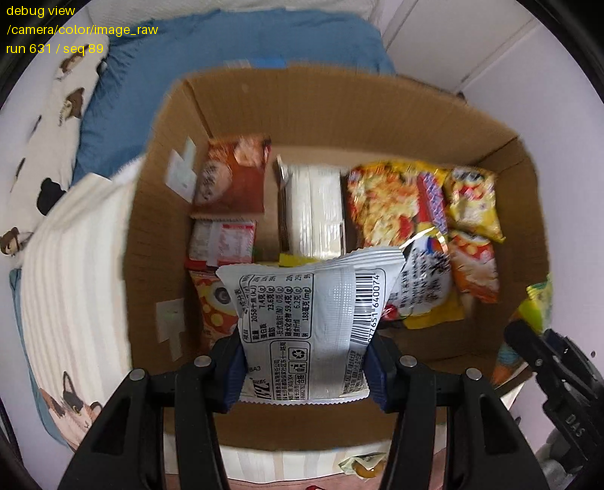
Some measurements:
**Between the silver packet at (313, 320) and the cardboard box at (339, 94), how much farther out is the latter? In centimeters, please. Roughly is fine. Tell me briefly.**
by 6 cm

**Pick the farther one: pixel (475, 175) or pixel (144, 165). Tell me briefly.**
Probably pixel (475, 175).

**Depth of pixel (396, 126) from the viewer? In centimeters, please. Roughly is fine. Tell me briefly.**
18 cm or so.

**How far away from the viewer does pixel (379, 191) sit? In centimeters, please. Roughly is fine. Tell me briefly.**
Roughly 19 cm from the viewpoint.

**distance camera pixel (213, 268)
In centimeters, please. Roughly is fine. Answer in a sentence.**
I'd say 18 cm.

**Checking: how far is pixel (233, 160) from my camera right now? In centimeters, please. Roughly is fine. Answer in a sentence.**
It's about 19 cm away.

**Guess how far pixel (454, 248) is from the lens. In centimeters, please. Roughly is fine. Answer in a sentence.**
I'd estimate 18 cm.

